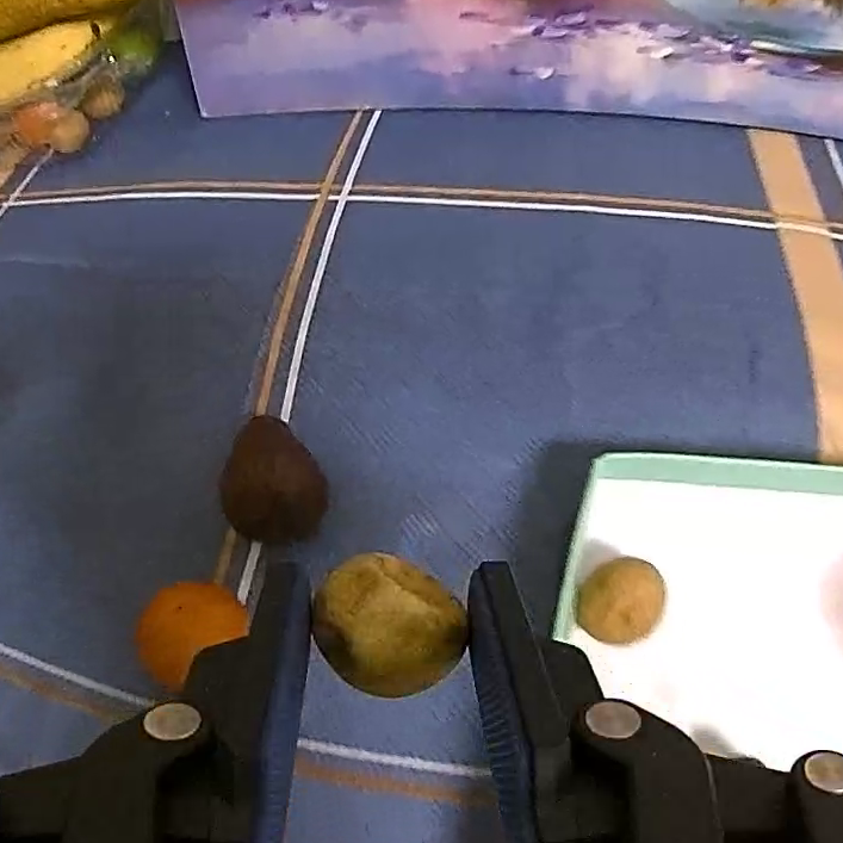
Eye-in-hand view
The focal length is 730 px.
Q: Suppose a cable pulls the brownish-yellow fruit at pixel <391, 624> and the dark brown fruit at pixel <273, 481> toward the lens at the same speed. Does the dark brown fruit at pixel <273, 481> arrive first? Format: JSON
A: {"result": "no"}
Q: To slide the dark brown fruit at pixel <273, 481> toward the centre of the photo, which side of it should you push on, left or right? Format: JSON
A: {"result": "left"}
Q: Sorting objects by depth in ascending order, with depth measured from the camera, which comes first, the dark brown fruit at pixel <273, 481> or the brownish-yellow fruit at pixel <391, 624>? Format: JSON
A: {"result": "the brownish-yellow fruit"}
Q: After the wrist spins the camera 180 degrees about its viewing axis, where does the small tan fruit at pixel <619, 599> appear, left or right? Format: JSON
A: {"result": "left"}
